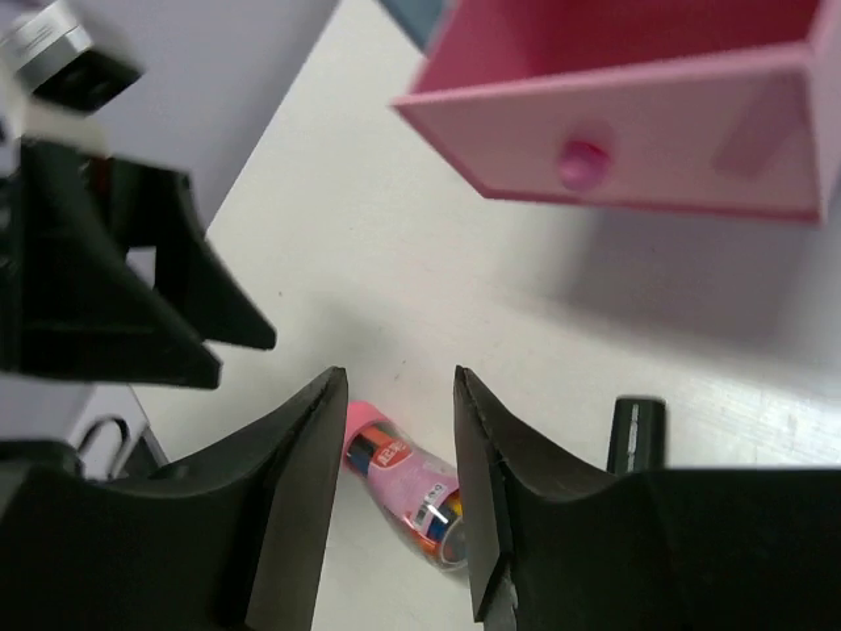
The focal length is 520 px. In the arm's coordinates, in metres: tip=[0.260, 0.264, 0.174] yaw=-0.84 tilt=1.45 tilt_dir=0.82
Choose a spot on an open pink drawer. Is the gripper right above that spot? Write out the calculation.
Open pink drawer: at (631, 105)
Going straight down, the gripper lands at: (601, 484)
Error right in the picture ≈ 0.078 m
Error up in the picture ≈ 0.074 m
Picture right, in the arm's axes = (cos(yaw), sin(yaw)) = (cos(-0.84), sin(-0.84)) = (0.667, -0.745)
Picture up, in the arm's axes = (-sin(yaw), cos(yaw)) = (0.745, 0.667)
Move = error right × picture right + error up × picture up = 0.078 × (0.667, -0.745) + 0.074 × (0.745, 0.667) = (0.107, -0.009) m
Goal = tip + move = (0.260, 0.264) + (0.107, -0.009) = (0.367, 0.255) m
Length of the move = √(0.107² + (-0.009)²) = 0.107 m
Lined up (within 0.02 m)? 0.107 ≥ 0.02, so no
